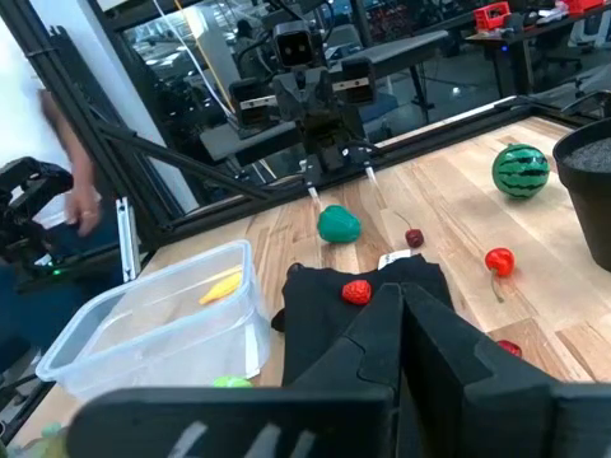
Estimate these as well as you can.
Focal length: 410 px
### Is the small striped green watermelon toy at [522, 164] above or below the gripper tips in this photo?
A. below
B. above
B

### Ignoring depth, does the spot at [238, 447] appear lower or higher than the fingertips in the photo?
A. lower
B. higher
A

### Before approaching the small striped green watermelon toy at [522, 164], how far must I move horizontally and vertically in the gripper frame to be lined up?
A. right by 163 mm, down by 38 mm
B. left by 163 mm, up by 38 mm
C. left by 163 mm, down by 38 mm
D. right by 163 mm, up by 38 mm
A

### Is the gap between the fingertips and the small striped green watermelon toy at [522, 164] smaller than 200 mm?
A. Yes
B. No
B

